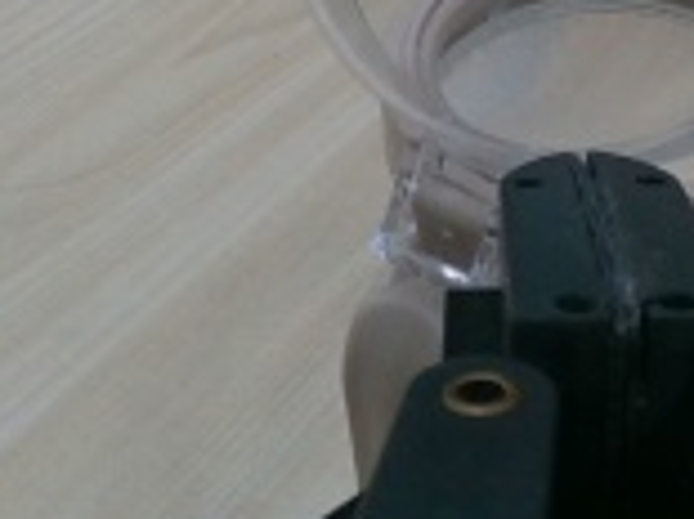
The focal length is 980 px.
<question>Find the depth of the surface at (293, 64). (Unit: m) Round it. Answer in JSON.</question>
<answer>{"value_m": 0.31}</answer>
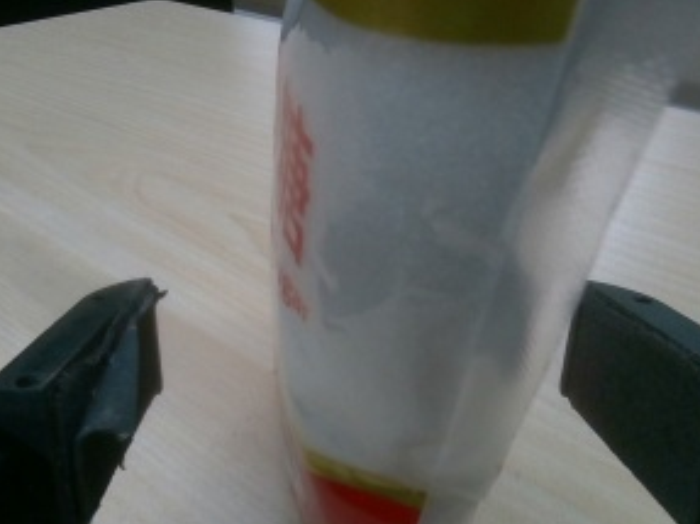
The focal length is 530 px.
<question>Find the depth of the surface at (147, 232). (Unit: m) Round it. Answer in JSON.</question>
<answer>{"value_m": 0.25}</answer>
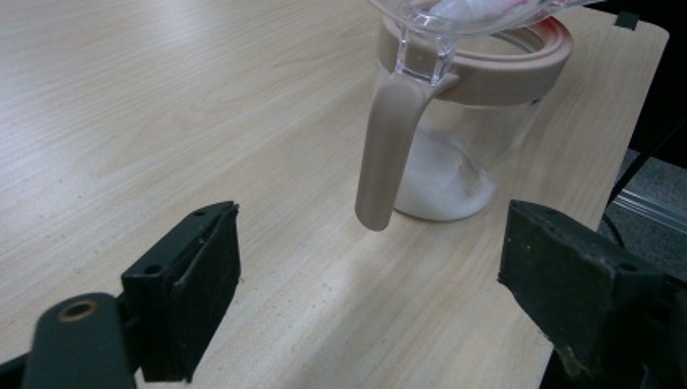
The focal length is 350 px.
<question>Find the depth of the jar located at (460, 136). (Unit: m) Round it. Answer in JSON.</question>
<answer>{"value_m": 0.16}</answer>
